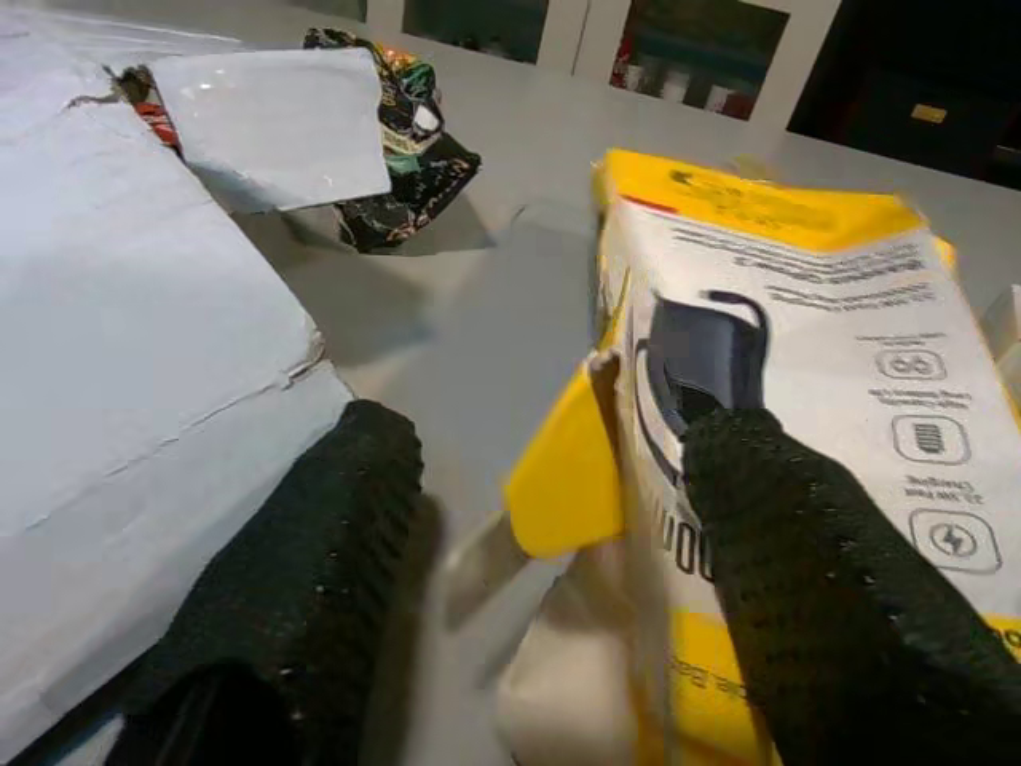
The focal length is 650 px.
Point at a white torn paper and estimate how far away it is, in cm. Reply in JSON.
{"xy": [278, 126], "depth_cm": 12.7}
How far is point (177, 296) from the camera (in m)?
0.090
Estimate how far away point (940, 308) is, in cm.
14.5
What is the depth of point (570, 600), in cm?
9.9
